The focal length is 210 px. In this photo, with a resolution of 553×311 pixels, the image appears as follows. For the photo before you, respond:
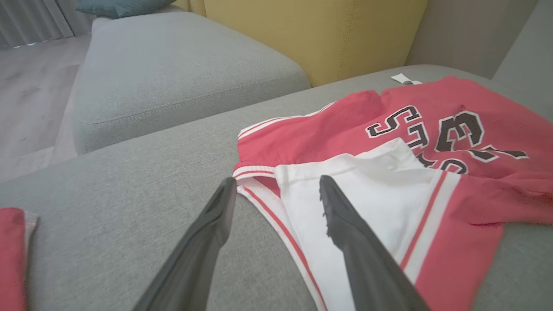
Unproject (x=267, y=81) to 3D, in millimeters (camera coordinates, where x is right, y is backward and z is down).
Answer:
(-21, -502, -198)

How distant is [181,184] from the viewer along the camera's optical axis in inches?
7.83

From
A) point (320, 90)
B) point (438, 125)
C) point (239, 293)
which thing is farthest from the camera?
point (320, 90)

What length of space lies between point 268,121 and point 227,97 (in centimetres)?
26.3

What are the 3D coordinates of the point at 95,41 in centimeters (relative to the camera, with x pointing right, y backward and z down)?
(-66.8, -74.3, -45.6)

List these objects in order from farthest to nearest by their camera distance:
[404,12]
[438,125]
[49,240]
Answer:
[404,12] → [438,125] → [49,240]

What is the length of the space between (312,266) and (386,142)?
0.432 feet

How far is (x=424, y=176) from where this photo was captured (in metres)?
0.165

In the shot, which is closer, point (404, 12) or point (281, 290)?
point (281, 290)

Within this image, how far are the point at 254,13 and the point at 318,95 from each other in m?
0.618

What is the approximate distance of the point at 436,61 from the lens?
60.0 centimetres

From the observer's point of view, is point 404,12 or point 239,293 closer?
point 239,293

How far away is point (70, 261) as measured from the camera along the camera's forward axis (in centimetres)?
14.6

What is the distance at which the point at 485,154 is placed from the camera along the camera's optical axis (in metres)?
0.189

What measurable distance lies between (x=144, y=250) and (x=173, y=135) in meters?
0.163

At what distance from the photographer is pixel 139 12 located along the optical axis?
1.104 meters

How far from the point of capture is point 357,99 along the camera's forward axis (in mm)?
257

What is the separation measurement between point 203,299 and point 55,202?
0.223 metres

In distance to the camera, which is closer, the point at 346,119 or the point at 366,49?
the point at 346,119

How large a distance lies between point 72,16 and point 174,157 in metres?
3.529

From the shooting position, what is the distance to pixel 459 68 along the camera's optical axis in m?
0.561

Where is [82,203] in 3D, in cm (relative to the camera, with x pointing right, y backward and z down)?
(-17.8, -18.7, 3.6)

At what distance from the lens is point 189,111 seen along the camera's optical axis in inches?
17.03
